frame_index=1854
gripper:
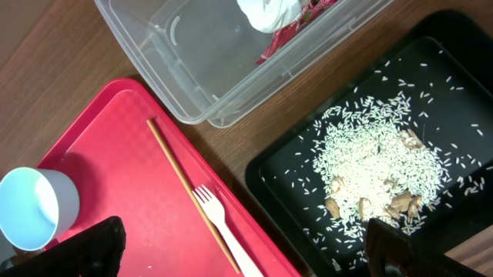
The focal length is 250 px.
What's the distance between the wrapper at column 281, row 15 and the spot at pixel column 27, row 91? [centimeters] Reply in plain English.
Close to 44.6 cm.
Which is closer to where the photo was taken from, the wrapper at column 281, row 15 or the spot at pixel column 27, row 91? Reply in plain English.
The nearer one is the wrapper at column 281, row 15.
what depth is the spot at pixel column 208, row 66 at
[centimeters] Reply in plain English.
Its depth is about 34.0 cm.
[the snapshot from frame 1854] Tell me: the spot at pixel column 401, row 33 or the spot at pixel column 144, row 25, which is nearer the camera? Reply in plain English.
The spot at pixel column 401, row 33, it seems.
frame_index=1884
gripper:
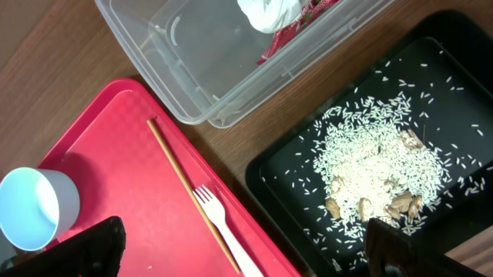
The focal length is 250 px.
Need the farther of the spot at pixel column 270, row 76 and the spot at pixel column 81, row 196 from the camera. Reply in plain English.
Farther: the spot at pixel column 81, row 196
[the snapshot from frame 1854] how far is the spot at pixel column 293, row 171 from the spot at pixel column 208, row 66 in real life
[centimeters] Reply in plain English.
It's about 17.9 cm.
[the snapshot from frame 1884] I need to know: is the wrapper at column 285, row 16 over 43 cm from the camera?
Nope
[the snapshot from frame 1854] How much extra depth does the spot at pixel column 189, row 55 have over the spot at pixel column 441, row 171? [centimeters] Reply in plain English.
It's 7.5 cm deeper.
